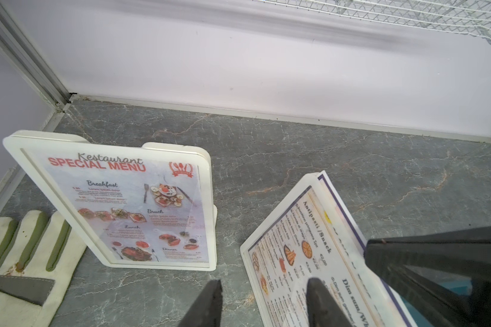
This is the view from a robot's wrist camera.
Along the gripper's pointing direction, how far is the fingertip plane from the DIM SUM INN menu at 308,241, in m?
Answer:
0.084 m
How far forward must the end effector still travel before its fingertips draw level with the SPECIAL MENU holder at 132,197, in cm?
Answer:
11.6 cm
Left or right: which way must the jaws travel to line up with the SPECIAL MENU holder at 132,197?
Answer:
left
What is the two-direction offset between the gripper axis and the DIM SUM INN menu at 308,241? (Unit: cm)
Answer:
right: 4.7 cm, then down: 5.1 cm
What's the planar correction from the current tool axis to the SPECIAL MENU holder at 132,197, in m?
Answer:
left: 0.133 m, then down: 0.025 m
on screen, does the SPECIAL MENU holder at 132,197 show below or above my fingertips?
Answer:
above
